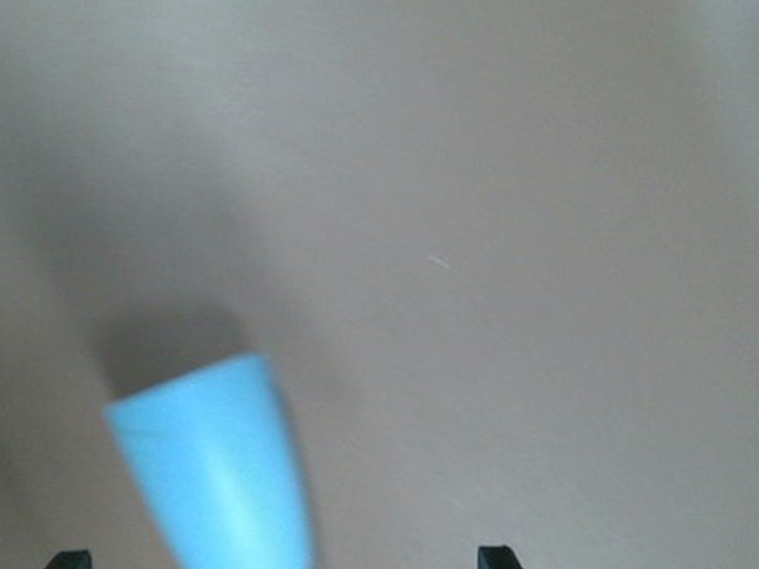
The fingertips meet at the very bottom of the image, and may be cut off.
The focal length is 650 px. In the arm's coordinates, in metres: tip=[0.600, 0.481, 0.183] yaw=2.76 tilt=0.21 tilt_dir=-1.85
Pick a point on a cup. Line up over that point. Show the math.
Cup: at (219, 479)
Going straight down, the gripper lands at: (314, 466)
Gap right in the picture ~ -0.039 m
Gap up in the picture ~ 0.001 m
Picture right, in the arm's axes = (cos(yaw), sin(yaw)) = (cos(2.76), sin(2.76)) = (-0.928, 0.372)
Picture up, in the arm's axes = (-sin(yaw), cos(yaw)) = (-0.372, -0.928)
Move = gap right * picture right + gap up * picture up = -0.039 * (-0.928, 0.372) + 0.001 * (-0.372, -0.928) = (0.036, -0.015) m
Goal = tip + move = (0.600, 0.481) + (0.036, -0.015) = (0.636, 0.466) m
Distance to move = sqrt(0.036**2 + (-0.015)**2) = 0.039 m
Lined up to begin with (within 0.02 m)? 0.039 >= 0.02, so no
